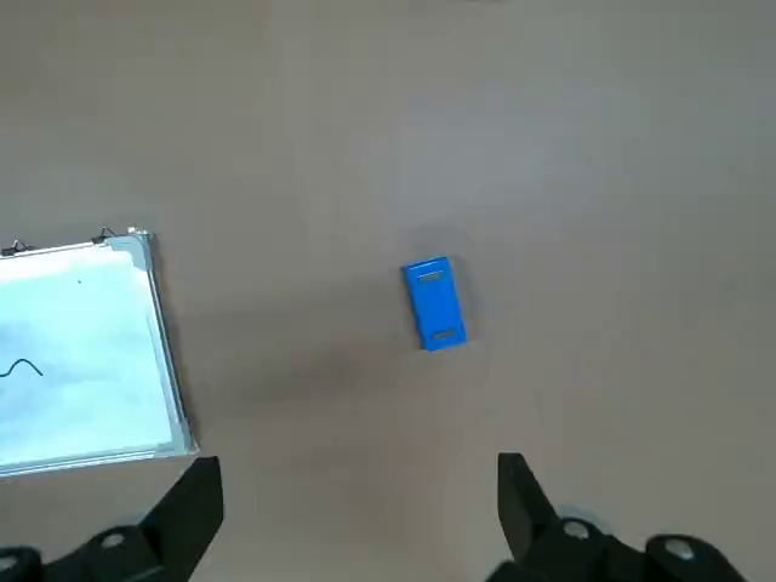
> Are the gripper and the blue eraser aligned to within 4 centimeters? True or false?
false
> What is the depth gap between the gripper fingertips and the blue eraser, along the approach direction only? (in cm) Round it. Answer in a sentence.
In the gripper's forward direction, the gap from the tips to the blue eraser measures 41 centimeters.
